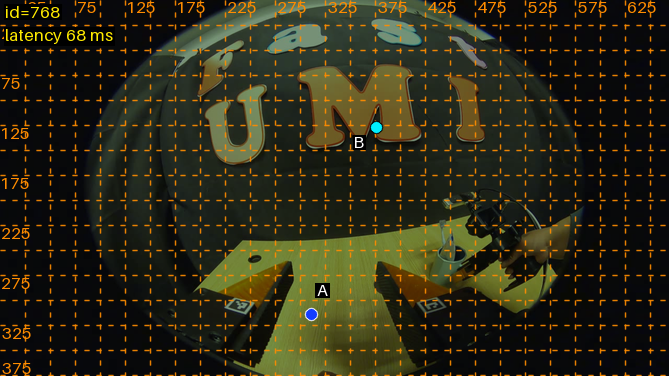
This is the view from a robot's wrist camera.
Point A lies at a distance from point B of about 653 mm.
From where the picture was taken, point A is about 316 mm away.
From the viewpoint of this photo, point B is 495 mm away.
